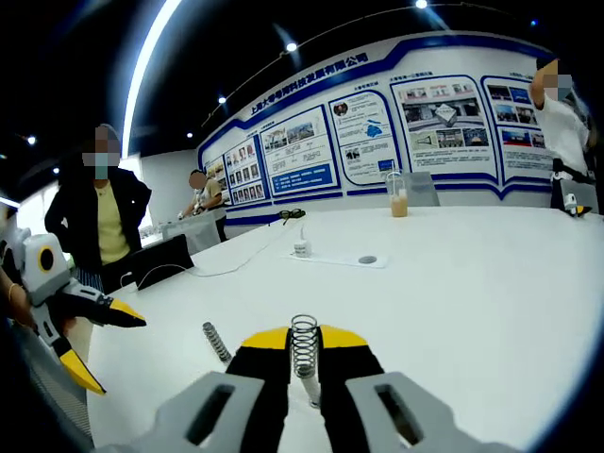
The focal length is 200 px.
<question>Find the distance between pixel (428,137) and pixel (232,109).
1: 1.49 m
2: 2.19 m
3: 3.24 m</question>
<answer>3</answer>
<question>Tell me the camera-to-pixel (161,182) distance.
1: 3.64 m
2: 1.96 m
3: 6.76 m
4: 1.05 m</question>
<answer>1</answer>
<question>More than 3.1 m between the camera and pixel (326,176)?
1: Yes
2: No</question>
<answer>2</answer>
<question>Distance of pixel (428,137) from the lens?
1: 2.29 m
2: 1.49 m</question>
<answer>2</answer>
